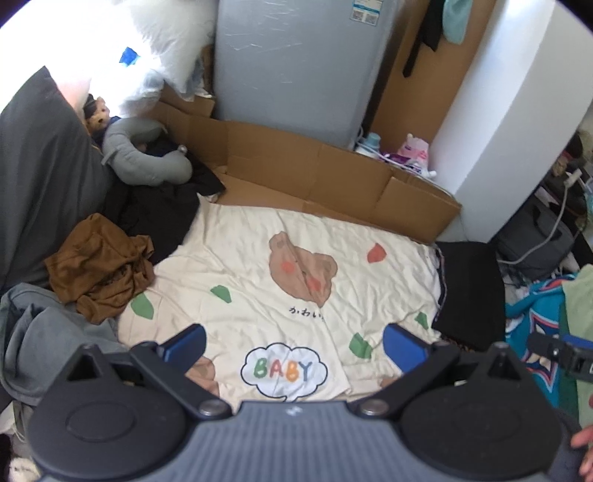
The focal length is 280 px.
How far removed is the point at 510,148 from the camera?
1.629 ft

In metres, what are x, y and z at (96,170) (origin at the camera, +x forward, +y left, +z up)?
(0.522, 0.496, 0.217)

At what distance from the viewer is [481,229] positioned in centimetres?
71.8

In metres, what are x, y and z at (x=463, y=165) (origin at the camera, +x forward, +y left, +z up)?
(0.632, -0.471, 0.257)

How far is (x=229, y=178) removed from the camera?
0.862 meters

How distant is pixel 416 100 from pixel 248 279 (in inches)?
31.21

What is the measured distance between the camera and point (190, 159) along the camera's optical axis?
0.775 m

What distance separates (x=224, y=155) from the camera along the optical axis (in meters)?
0.824

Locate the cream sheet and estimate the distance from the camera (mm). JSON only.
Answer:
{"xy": [241, 267], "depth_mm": 661}

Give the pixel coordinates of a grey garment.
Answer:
(41, 341)

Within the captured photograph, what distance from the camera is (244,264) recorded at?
2.192 ft

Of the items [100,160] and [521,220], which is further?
[521,220]

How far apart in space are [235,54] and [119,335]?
0.750 metres

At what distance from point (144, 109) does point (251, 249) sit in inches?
21.39

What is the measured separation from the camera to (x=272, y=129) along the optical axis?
70.7 cm

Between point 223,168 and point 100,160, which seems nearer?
point 100,160

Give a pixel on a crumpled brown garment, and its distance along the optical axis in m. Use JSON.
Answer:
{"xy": [98, 269], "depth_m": 0.505}

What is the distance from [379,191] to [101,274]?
2.517 feet

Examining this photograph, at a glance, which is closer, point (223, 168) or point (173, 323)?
point (173, 323)

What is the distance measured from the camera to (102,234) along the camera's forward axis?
518mm
